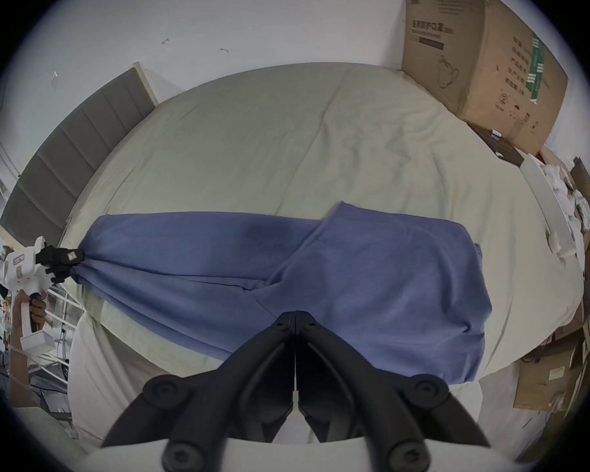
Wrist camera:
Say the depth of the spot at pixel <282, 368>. approximately 7.2 cm
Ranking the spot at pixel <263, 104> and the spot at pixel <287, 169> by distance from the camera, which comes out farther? the spot at pixel <263, 104>
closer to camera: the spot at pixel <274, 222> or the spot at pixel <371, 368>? the spot at pixel <371, 368>
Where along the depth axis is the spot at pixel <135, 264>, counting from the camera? approximately 21.3 cm
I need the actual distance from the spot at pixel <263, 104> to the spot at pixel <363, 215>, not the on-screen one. approximately 40.4 cm
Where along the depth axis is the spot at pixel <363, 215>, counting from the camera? approximately 20.5 cm
